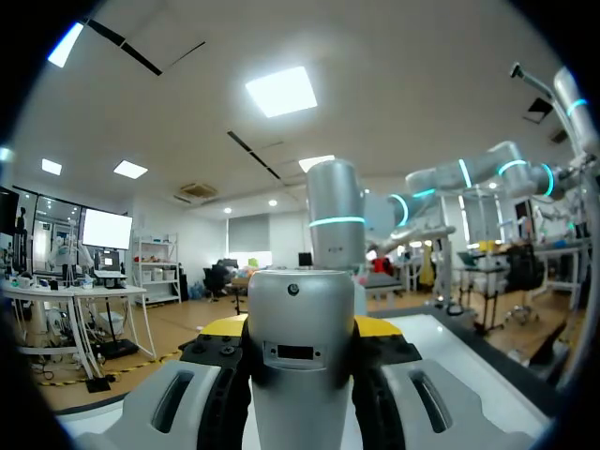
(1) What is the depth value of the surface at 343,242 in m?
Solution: Approximately 0.31 m.
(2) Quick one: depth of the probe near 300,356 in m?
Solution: The depth is 0.07 m.
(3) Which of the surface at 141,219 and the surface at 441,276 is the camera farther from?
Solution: The surface at 141,219 is further.
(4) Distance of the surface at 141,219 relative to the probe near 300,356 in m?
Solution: Straight line: 5.13 m.
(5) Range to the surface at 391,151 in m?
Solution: Somewhere near 2.90 m.
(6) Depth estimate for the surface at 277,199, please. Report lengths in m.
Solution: Somewhere near 4.73 m.
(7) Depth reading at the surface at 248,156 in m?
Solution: It's 2.90 m away.
